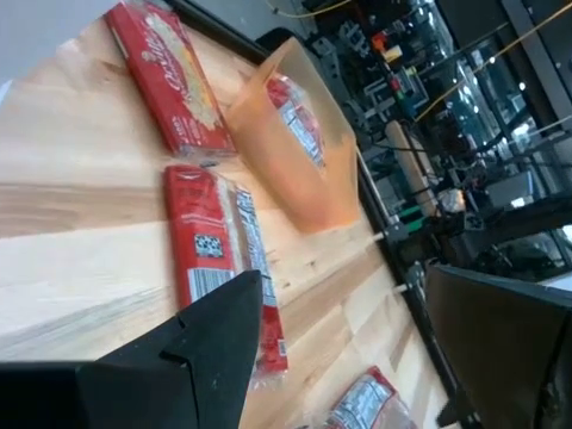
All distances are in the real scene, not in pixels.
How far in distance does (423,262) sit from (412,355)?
17.5 centimetres

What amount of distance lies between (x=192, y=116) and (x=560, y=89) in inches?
181.96

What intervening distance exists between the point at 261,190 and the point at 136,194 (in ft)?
0.582

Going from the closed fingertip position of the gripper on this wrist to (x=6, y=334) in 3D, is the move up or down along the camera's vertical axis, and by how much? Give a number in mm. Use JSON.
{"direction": "down", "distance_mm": 32}

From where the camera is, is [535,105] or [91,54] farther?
[535,105]

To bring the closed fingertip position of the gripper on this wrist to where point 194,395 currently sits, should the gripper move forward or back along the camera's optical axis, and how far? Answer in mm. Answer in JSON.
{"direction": "back", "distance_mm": 44}

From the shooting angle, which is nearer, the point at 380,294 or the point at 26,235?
the point at 26,235

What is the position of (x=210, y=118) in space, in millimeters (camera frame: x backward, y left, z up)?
(-371, 71, 91)

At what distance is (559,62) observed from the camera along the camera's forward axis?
12.221 feet

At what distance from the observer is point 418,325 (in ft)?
2.485

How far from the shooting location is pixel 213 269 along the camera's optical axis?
11.36 inches

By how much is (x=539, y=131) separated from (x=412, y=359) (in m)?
4.161

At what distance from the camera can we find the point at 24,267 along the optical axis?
0.192m

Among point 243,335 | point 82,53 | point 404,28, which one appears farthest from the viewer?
point 404,28

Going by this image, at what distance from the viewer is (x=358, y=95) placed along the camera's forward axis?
146.43 inches

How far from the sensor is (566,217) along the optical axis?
58.2 cm

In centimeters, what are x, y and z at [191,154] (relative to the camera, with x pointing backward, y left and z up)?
(-32.8, 7.9, 5.0)

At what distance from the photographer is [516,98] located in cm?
383.6

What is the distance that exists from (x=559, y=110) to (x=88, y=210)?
4714mm

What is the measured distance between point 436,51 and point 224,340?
407.5cm

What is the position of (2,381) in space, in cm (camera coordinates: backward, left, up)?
(-3.7, 2.7, -1.6)

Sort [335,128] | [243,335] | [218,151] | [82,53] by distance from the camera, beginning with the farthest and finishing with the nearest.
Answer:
1. [335,128]
2. [218,151]
3. [82,53]
4. [243,335]

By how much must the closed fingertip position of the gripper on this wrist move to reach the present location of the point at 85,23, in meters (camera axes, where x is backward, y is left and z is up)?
(-0.060, 0.101, 0.102)

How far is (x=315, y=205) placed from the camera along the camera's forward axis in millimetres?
448

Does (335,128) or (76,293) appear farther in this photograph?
(335,128)

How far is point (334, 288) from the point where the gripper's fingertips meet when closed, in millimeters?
393

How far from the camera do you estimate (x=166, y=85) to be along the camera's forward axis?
0.320 m
